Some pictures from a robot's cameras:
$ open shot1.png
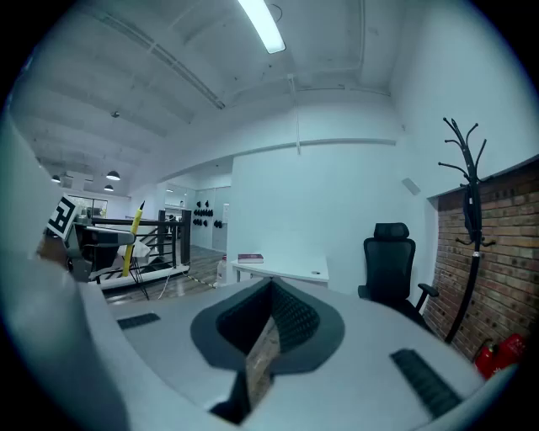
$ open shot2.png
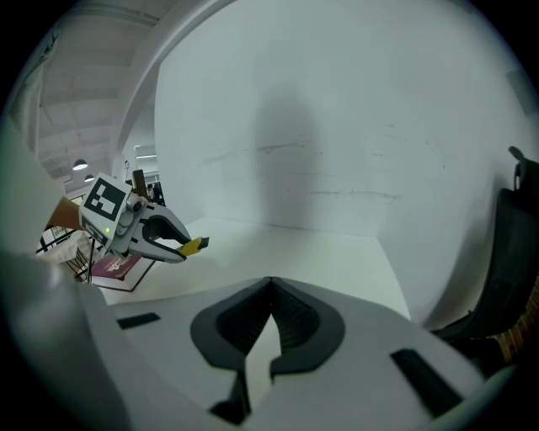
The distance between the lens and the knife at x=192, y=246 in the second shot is 0.2 m.
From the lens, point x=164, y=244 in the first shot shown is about 2.7 m away.
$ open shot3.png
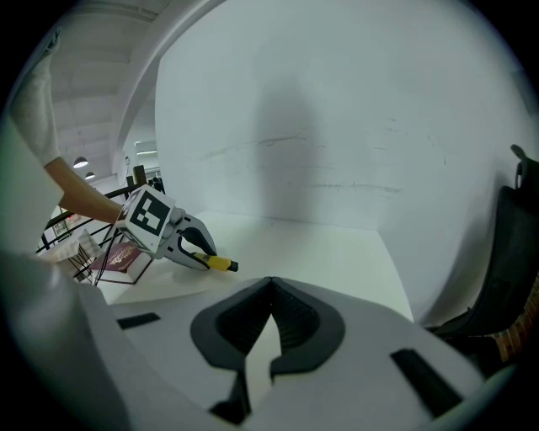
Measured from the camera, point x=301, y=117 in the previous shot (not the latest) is 0.3 m away.
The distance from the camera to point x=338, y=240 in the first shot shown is 1.3 m.
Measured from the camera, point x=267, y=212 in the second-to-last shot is 0.5 m away.
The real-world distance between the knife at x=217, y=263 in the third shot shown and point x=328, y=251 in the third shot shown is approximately 0.3 m.
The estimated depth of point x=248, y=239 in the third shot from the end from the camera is 1.7 m.
